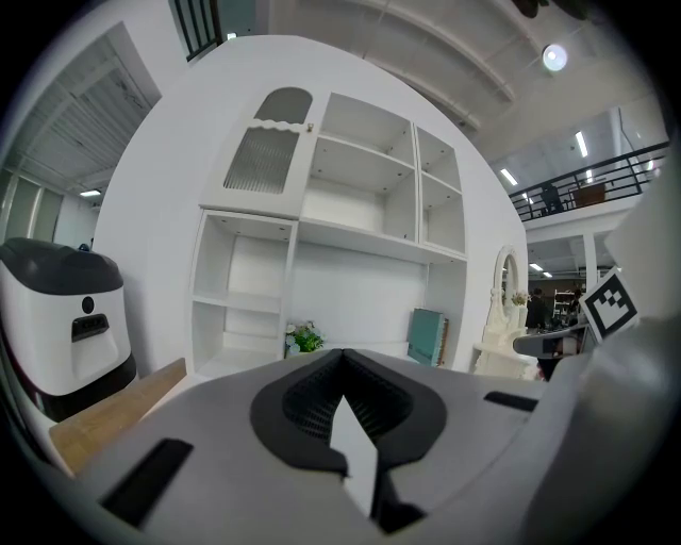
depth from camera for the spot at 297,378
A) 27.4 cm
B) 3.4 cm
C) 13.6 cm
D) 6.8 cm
D

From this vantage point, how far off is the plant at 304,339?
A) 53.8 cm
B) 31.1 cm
A

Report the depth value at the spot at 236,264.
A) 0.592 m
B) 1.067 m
A

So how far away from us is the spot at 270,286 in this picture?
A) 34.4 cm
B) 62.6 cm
B

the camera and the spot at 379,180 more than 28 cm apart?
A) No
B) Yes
B

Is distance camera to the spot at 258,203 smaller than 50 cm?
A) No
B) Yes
B

